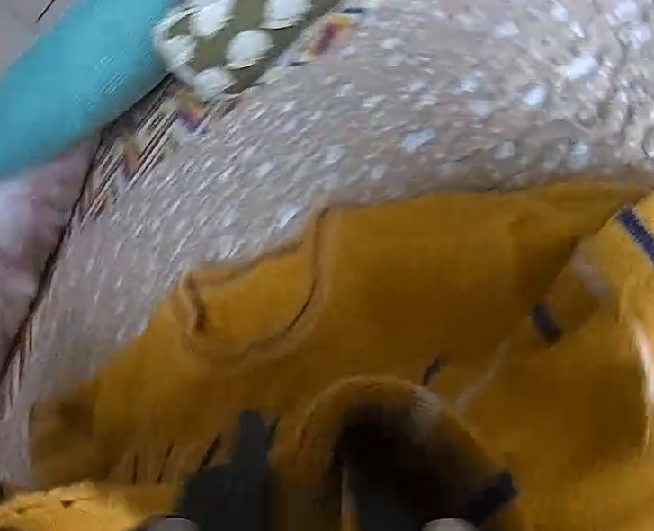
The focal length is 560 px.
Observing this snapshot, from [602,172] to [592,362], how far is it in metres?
0.09

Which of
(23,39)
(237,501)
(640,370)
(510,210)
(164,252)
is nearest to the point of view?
(237,501)

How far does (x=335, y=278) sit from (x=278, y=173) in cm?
13.8

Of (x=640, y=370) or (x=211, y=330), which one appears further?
(x=211, y=330)

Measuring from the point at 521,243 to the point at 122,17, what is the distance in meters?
0.49

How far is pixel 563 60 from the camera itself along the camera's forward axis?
0.25m

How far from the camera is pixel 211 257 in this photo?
0.37m

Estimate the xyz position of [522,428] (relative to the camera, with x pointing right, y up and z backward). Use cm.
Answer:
(6.1, -5.0, -15.9)

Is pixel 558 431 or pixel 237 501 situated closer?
pixel 237 501

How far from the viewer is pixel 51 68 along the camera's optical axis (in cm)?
53.9

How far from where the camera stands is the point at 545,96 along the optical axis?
0.24 m

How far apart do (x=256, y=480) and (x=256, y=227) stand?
0.27 m

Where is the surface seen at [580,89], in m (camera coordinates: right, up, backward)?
(0.119, 0.083, -0.231)

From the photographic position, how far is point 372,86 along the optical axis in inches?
13.63

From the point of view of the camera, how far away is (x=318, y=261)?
26.7 centimetres

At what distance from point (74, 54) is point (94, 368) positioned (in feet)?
1.15

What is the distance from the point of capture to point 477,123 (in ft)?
0.87

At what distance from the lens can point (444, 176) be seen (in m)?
0.26

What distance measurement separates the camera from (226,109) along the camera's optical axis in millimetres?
501

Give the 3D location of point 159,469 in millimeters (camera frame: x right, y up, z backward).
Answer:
(-93, -115, -285)

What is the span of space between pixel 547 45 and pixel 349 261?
157 millimetres

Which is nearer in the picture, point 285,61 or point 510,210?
point 510,210

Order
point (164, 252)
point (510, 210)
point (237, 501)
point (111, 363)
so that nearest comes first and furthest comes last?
1. point (237, 501)
2. point (510, 210)
3. point (111, 363)
4. point (164, 252)
